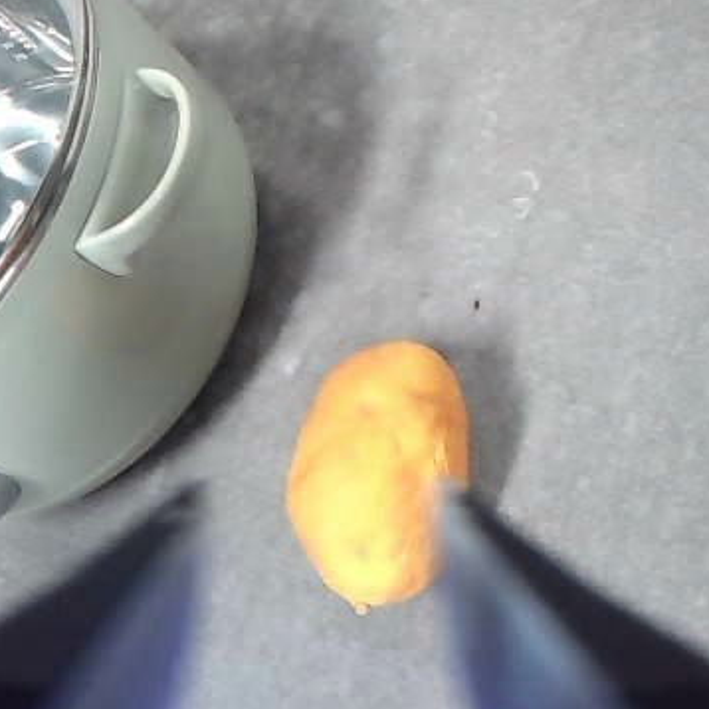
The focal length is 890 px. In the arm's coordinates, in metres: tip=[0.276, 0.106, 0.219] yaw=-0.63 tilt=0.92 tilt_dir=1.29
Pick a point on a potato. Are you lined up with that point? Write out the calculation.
Potato: pixel (377, 474)
Spot straight below the gripper: (567, 669)
Gap right in the image ≈ -0.043 m
Gap up in the image ≈ 0.054 m
Image right, in the arm's axes = (cos(yaw), sin(yaw)) = (cos(-0.63), sin(-0.63)) = (0.808, -0.589)
Image up, in the arm's axes = (-sin(yaw), cos(yaw)) = (0.589, 0.808)
Move = gap right × image right + gap up × image up = -0.043 × (0.808, -0.589) + 0.054 × (0.589, 0.808) = (-0.003, 0.069) m
Goal = tip + move = (0.276, 0.106) + (-0.003, 0.069) = (0.273, 0.175) m
Length of the move = √((-0.003)² + 0.069²) = 0.069 m
Lined up (within 0.02 m)? 0.069 ≥ 0.02, so no
